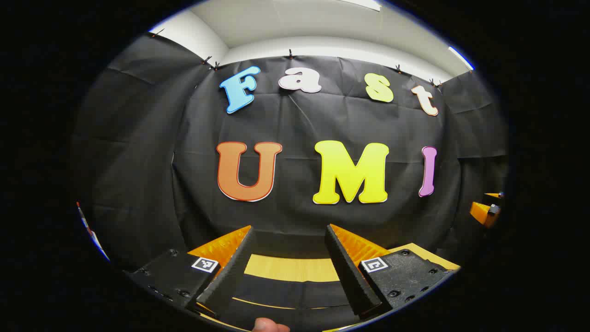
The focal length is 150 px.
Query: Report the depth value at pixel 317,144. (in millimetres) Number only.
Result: 630
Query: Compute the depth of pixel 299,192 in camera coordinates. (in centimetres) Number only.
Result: 62.4
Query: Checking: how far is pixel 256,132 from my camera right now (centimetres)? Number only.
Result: 68.4
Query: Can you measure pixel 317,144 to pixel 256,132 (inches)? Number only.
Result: 11.9
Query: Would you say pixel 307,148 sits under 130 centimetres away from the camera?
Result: yes
